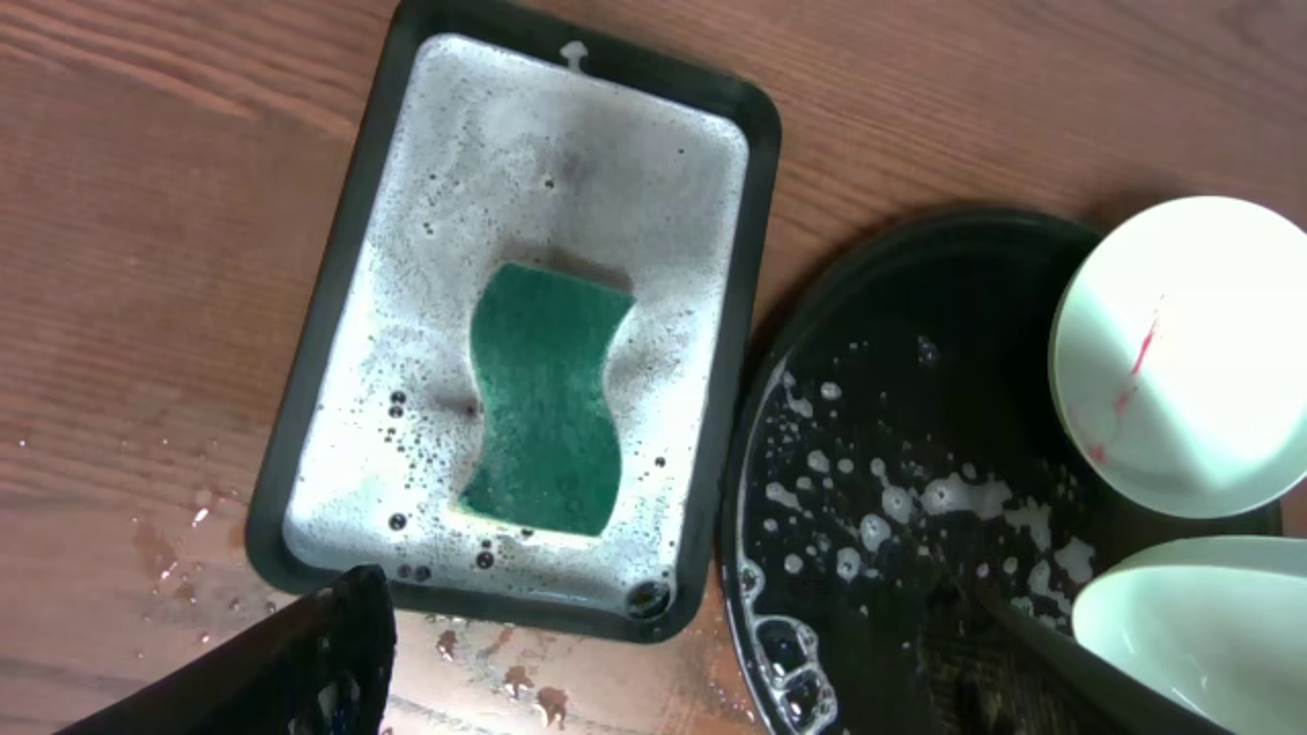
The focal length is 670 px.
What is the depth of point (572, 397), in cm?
29.4
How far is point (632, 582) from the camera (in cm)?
31.1
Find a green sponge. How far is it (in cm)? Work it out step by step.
Pixel: (544, 399)
Edges: (537, 528), (555, 271)
Apparent size = √((555 − 537)² + (528 − 271)²) = 258 px
True size ≈ 11.3 cm
Depth = focal length × true size ÷ apparent size = 670 × 11.3 ÷ 258 = 29.3 cm
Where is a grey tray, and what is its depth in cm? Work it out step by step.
Pixel: (593, 205)
Edges: (317, 284), (740, 354)
Apparent size = √((740 − 317)² + (354 − 284)²) = 429 px
True size ≈ 19.6 cm
Depth = focal length × true size ÷ apparent size = 670 × 19.6 ÷ 429 = 30.6 cm
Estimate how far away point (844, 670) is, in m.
0.33
